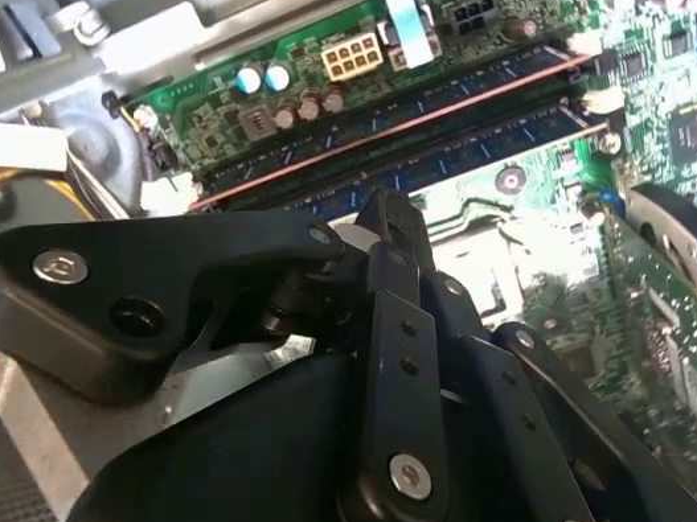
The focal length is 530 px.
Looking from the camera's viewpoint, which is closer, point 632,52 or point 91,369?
point 91,369

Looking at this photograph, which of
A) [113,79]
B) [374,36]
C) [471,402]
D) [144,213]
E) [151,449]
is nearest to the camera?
[151,449]

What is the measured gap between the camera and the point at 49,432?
0.212ft

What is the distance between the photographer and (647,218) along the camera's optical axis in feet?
0.557

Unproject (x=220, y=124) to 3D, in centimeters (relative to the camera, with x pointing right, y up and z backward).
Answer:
(-4.7, 5.0, -19.3)

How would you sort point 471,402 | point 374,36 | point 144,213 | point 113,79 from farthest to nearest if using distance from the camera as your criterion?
point 144,213, point 113,79, point 374,36, point 471,402

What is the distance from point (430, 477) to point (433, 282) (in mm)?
62

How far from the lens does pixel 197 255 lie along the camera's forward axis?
0.284 ft

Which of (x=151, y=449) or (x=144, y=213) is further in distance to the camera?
(x=144, y=213)

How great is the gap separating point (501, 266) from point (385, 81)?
9.1cm

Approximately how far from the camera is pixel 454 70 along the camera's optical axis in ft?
0.589

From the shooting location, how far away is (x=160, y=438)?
62mm

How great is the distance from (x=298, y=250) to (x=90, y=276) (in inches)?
1.57

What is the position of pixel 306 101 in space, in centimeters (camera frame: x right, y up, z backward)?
(-1.4, 5.4, -17.5)

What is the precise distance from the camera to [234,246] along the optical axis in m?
0.094

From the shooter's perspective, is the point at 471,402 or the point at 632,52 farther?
the point at 632,52

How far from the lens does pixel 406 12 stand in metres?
0.155

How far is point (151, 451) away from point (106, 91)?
16.4cm

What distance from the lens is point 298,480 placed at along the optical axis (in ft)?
0.211

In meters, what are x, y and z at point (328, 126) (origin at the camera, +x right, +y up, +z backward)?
(-0.007, 0.047, -0.182)

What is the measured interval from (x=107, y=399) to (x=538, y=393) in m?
0.079

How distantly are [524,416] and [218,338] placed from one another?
5.7 cm

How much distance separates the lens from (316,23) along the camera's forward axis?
174 millimetres
